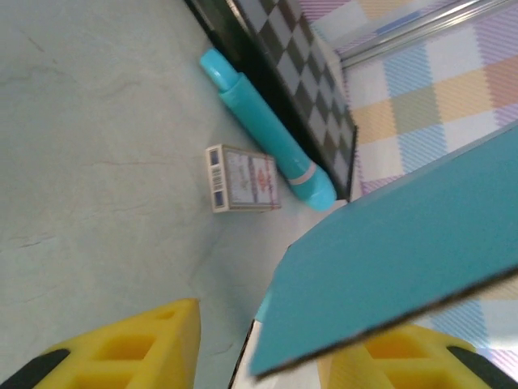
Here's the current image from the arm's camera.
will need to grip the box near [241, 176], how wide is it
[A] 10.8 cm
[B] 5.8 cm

B

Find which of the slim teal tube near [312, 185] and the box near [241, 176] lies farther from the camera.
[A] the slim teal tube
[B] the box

A

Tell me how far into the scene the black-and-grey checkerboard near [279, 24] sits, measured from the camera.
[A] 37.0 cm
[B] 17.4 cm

A

